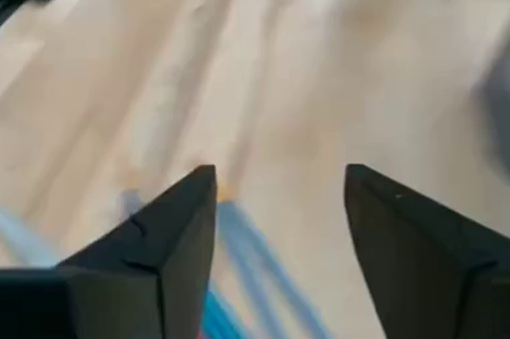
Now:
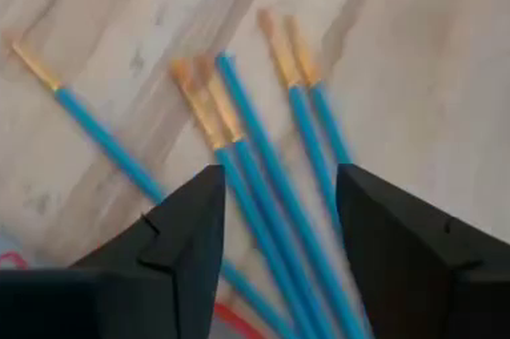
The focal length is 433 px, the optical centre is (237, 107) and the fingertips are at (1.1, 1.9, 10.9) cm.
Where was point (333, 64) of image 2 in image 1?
[239, 181]
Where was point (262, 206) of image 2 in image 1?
[214, 317]
